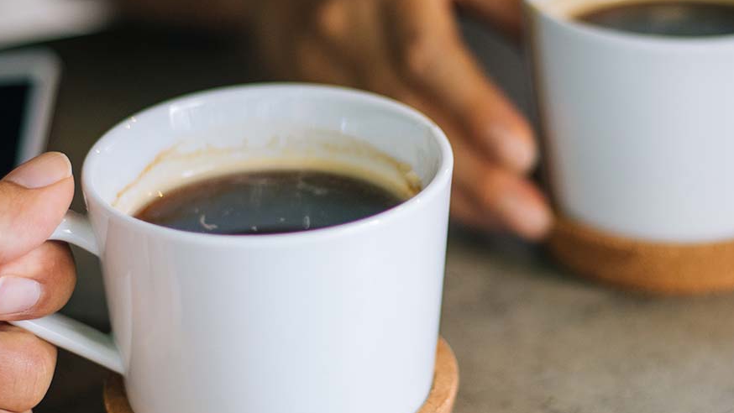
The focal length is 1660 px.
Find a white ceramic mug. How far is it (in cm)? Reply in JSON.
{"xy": [266, 295], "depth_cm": 38.8}
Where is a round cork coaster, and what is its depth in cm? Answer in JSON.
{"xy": [691, 257], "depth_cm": 49.7}
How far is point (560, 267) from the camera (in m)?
0.522
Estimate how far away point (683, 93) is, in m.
0.475
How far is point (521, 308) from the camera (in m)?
0.502
